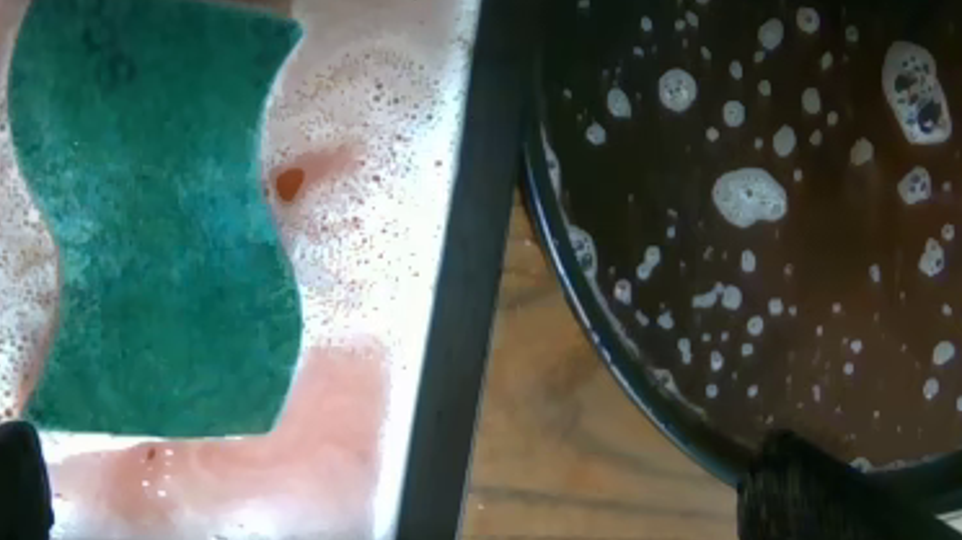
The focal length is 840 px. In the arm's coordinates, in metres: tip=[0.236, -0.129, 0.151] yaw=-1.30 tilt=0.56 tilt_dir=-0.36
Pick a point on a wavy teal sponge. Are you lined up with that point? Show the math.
Wavy teal sponge: at (159, 213)
Going straight down, the gripper lands at: (215, 293)
Error right in the image ≈ -0.015 m
Error up in the image ≈ 0.022 m
Image right, in the arm's axes = (cos(yaw), sin(yaw)) = (cos(-1.30), sin(-1.30)) = (0.267, -0.964)
Image up, in the arm's axes = (-sin(yaw), cos(yaw)) = (0.964, 0.267)
Move = error right × image right + error up × image up = -0.015 × (0.267, -0.964) + 0.022 × (0.964, 0.267) = (0.017, 0.020) m
Goal = tip + move = (0.236, -0.129) + (0.017, 0.020) = (0.253, -0.109) m
Length of the move = √(0.017² + 0.020²) = 0.026 m
Lined up (within 0.02 m)? 0.026 ≥ 0.02, so no
